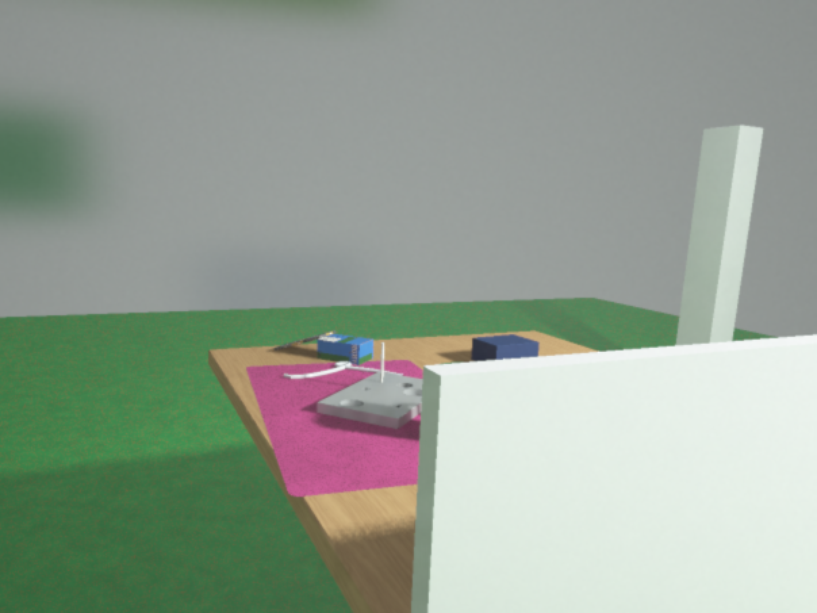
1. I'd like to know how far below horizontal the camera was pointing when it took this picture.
about 9°
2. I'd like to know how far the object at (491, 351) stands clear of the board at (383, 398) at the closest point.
about 18.2 centimetres
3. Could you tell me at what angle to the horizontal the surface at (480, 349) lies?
about 89°
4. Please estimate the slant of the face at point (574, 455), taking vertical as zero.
about 0°
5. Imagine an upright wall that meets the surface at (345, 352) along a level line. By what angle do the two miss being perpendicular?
about 90°
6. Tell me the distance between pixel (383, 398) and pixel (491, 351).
about 32.0 centimetres
